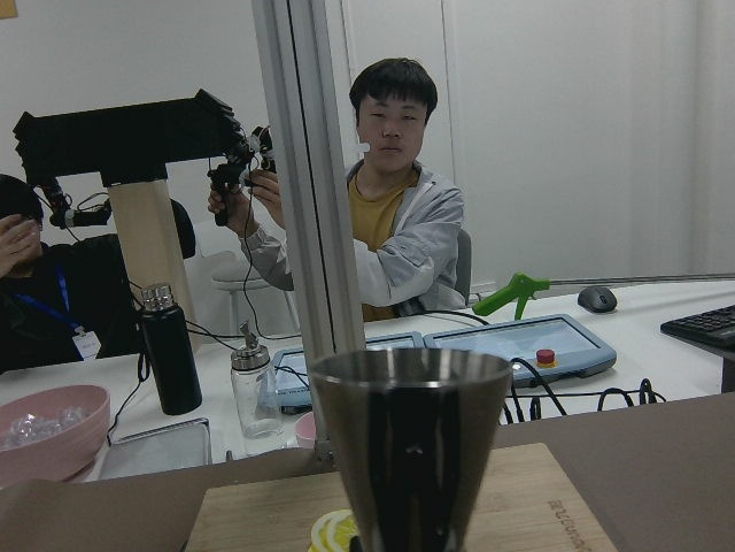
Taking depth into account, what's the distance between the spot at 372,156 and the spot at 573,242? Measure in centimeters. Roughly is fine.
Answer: 161 centimeters.
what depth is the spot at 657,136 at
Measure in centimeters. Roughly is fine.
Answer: 226 centimeters.
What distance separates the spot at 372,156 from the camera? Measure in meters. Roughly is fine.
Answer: 1.24 meters.
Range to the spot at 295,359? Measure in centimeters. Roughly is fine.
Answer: 103 centimeters.
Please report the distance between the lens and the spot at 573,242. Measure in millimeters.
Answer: 2526 millimeters.
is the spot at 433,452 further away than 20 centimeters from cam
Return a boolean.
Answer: False
